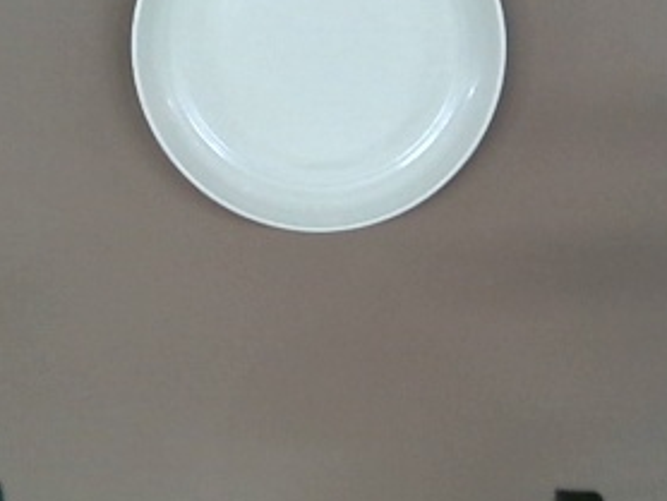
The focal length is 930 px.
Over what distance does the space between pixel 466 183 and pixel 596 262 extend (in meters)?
0.094

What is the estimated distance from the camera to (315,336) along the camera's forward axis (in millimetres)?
572

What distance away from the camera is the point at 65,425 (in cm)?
59.1

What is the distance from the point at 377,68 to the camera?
20.09 inches

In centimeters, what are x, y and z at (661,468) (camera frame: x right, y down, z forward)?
(21.2, 14.1, 60.9)

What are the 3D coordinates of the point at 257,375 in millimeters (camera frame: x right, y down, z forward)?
(-46, 76, 581)

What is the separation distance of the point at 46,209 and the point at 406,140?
8.33 inches

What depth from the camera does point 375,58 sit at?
508 mm

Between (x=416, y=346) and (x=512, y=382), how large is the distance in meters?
0.066

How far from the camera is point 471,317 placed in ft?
1.865

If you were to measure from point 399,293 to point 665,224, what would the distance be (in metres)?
0.164

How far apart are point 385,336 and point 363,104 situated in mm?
146

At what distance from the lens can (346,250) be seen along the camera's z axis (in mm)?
552

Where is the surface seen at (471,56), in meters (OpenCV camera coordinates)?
(0.075, -0.106, 0.499)

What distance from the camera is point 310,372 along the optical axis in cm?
58.0

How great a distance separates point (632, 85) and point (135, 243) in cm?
30.1

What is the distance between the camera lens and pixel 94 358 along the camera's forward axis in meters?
0.575

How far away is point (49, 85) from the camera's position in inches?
20.25
